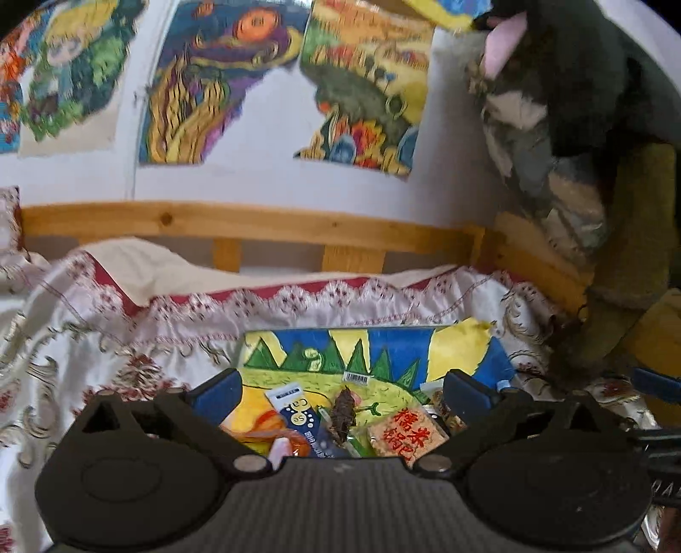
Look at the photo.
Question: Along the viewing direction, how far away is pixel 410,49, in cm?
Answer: roughly 48 cm

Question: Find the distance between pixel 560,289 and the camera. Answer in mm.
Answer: roughly 461 mm

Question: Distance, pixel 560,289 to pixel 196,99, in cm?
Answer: roughly 72 cm

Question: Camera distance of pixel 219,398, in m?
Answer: roughly 0.11 m

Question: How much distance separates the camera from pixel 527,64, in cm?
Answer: roughly 33 cm

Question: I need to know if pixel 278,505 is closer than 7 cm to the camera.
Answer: yes

